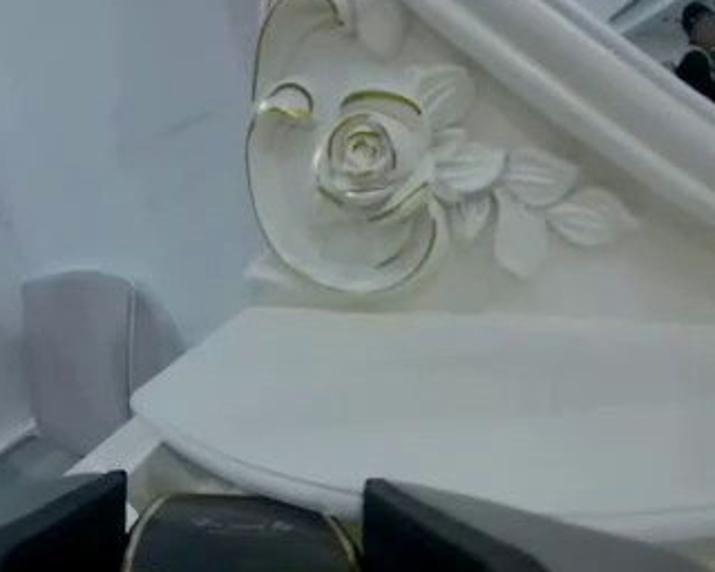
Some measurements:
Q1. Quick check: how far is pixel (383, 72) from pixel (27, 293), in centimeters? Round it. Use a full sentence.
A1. Measured point to point, pixel (383, 72) and pixel (27, 293) are 74 cm apart.

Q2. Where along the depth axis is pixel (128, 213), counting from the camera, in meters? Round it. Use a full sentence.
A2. From where the picture was taken, pixel (128, 213) is about 0.32 m away.

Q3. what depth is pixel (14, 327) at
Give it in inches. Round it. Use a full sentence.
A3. Measured from the camera, pixel (14, 327) is 19 in away.

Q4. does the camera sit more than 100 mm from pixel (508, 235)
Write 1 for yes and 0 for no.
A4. 1

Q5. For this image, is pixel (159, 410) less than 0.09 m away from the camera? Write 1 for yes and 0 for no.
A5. 0

